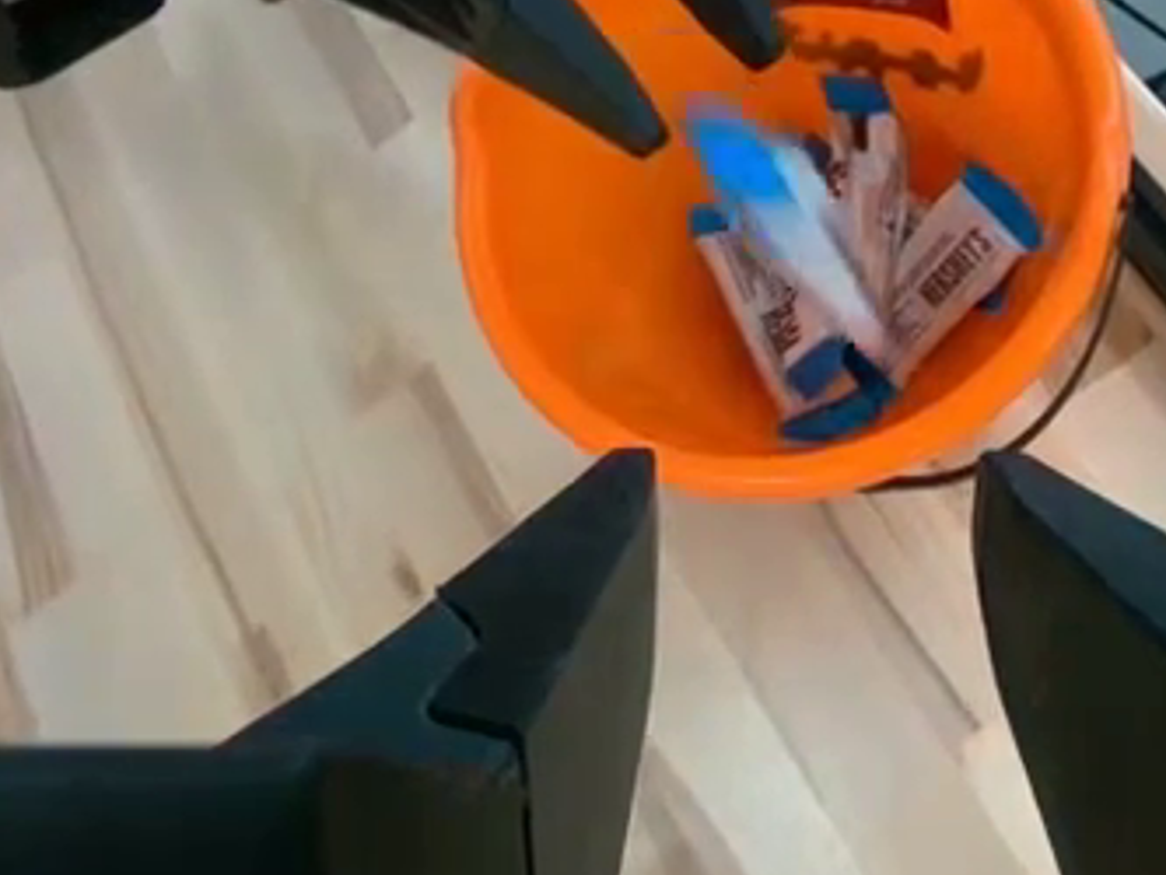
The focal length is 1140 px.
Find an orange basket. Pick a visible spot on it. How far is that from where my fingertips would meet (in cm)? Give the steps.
Where the fingertips would meet: pixel (848, 516), depth ≈ 10.9 cm
Orange basket: pixel (964, 15), depth ≈ 31.7 cm
Ahead = object depth - fingertip depth = 31.7 - 10.9 = 20.8 cm
Right of the fingertips ≈ 5.3 cm
Down from the fingertips ≈ -10.4 cm
Distance = sqrt(ahead^2 + right^2 + down^2) = sqrt(20.8^2 + 5.3^2 + (-10.4)^2) = 23.9 cm
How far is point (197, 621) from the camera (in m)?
0.448
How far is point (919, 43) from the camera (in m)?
0.346
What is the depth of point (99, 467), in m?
0.479
